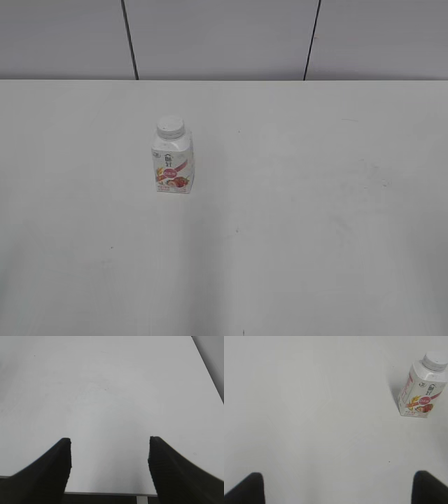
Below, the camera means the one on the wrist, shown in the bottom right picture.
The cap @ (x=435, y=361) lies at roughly 16.6 in from the camera.
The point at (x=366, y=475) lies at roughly 15.5 in from the camera.
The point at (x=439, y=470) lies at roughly 16.3 in from the camera.
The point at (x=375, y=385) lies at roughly 21.3 in from the camera.
